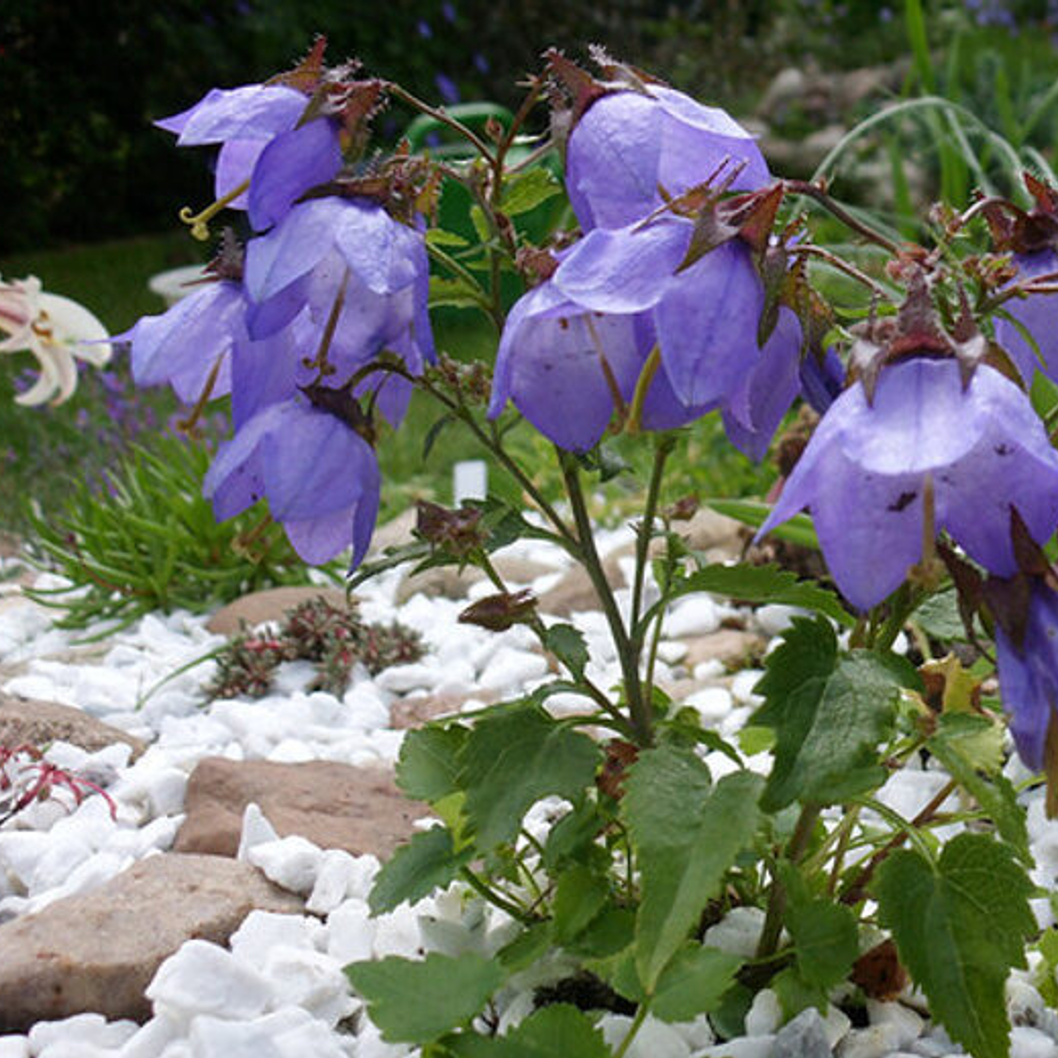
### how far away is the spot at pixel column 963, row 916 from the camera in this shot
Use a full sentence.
From where the picture was taken, the spot at pixel column 963, row 916 is about 17.0 in away.

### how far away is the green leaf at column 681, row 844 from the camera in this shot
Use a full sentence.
From where the picture was taken, the green leaf at column 681, row 844 is about 16.4 in away.

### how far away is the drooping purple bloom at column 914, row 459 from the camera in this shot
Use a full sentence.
From where the picture was taken, the drooping purple bloom at column 914, row 459 is about 14.2 in away.

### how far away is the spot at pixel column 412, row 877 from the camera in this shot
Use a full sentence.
From where the picture was taken, the spot at pixel column 412, row 877 is about 18.2 in away.

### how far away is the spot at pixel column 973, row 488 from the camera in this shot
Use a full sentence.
From where the picture was taken, the spot at pixel column 973, row 488 is about 14.6 in away.

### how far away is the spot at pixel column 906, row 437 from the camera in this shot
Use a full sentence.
From where the picture was taken, the spot at pixel column 906, row 437 is about 14.3 in away.

